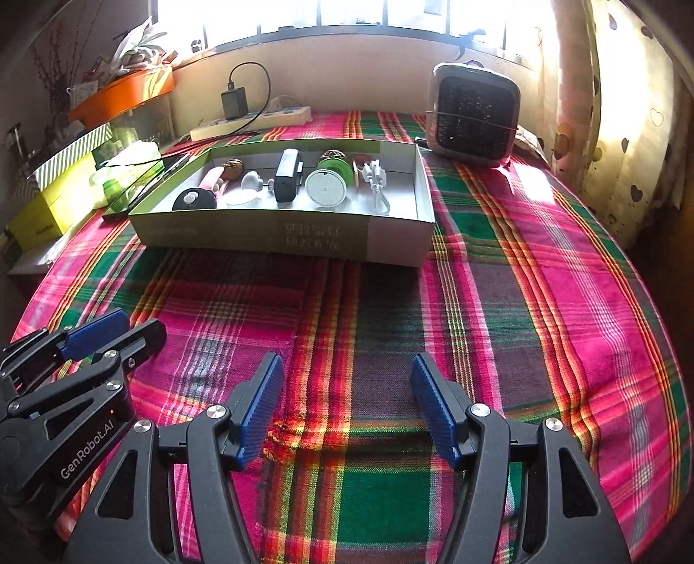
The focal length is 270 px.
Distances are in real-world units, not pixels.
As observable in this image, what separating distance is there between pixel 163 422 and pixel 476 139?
1.273ft

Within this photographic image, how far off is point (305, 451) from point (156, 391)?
88 mm

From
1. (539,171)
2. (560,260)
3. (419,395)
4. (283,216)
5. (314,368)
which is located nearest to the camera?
(419,395)

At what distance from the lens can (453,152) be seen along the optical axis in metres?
0.283

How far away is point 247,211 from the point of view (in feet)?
0.494

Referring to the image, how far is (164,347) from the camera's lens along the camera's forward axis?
0.426 ft

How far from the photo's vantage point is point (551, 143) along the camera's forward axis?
1.132 ft

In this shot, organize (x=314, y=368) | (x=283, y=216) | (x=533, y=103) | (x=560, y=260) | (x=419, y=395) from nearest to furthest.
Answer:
(x=419, y=395)
(x=314, y=368)
(x=283, y=216)
(x=560, y=260)
(x=533, y=103)

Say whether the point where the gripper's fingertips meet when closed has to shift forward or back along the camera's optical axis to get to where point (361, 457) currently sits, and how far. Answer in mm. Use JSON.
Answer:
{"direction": "back", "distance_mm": 34}

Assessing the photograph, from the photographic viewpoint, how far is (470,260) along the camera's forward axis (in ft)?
0.566

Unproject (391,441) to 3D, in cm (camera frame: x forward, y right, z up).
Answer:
(9.8, 1.9, -6.3)

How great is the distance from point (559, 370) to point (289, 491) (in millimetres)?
154

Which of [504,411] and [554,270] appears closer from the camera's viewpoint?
[504,411]

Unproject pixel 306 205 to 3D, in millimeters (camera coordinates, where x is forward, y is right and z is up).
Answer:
(214, -33, 71)

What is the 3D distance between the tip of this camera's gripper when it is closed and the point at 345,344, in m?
0.010

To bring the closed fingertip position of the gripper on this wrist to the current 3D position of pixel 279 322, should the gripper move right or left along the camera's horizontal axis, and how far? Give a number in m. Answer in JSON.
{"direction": "left", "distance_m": 0.036}

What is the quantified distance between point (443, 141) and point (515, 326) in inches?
9.83

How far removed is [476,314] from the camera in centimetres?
14.3

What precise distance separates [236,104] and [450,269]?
50.8 cm

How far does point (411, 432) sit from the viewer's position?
10.0 cm

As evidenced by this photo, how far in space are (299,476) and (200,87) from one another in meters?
0.739

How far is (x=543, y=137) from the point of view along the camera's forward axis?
36.4 cm

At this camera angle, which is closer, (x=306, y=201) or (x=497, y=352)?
(x=497, y=352)

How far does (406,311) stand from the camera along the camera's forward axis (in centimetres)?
14.6

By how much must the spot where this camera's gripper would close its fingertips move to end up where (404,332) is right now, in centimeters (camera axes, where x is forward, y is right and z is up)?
(0.8, 3.0, 1.5)

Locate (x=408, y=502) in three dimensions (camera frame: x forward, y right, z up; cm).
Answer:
(8.1, 2.6, -8.6)

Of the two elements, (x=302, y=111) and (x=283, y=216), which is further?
(x=302, y=111)
